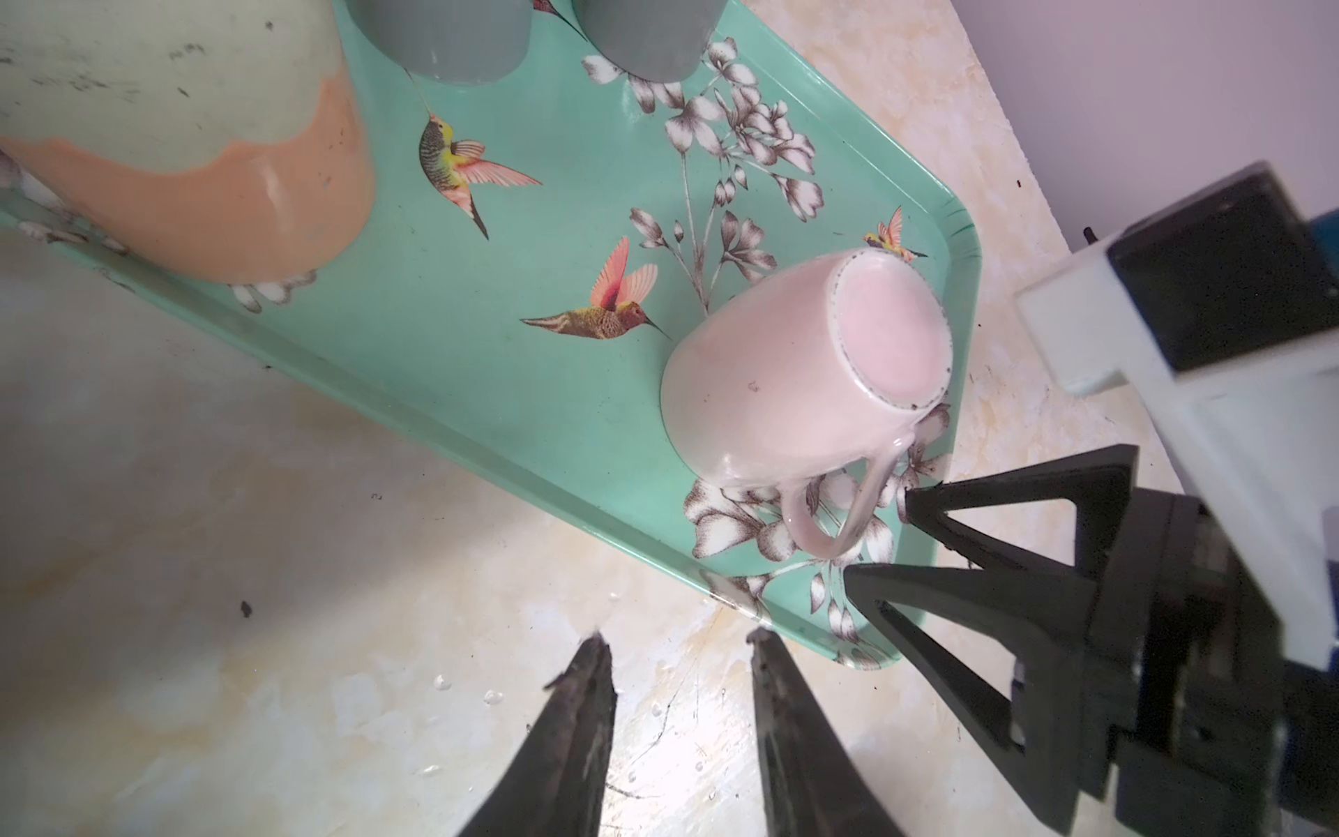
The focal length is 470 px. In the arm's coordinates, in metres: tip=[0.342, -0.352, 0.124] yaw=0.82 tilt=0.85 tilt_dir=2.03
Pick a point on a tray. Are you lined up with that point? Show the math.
Tray: pixel (406, 335)
Where the gripper would land if lowered vertically: (569, 615)
Error right in the picture ≈ -0.074 m
Error up in the picture ≈ 0.100 m
Picture right, in the arm's axes = (cos(yaw), sin(yaw)) = (cos(0.82), sin(0.82)) = (0.682, 0.731)
Picture up, in the arm's axes = (-sin(yaw), cos(yaw)) = (-0.731, 0.682)
Move = error right × picture right + error up × picture up = -0.074 × (0.682, 0.731) + 0.100 × (-0.731, 0.682) = (-0.124, 0.014) m
Goal = tip + move = (0.342, -0.352) + (-0.124, 0.014) = (0.218, -0.338) m
Distance to move = √((-0.124)² + 0.014²) = 0.125 m
Lined up (within 0.02 m)? 0.125 ≥ 0.02, so no
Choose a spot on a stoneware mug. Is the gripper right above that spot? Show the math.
Stoneware mug: pixel (802, 385)
Where the gripper would land if lowered vertically: (569, 615)
Error right in the picture ≈ 0.051 m
Error up in the picture ≈ 0.070 m
Picture right, in the arm's axes = (cos(yaw), sin(yaw)) = (cos(0.82), sin(0.82)) = (0.682, 0.731)
Picture up, in the arm's axes = (-sin(yaw), cos(yaw)) = (-0.731, 0.682)
Move = error right × picture right + error up × picture up = 0.051 × (0.682, 0.731) + 0.070 × (-0.731, 0.682) = (-0.016, 0.085) m
Goal = tip + move = (0.342, -0.352) + (-0.016, 0.085) = (0.326, -0.267) m
Distance to move = √((-0.016)² + 0.085²) = 0.086 m
Lined up (within 0.02 m)? 0.086 ≥ 0.02, so no
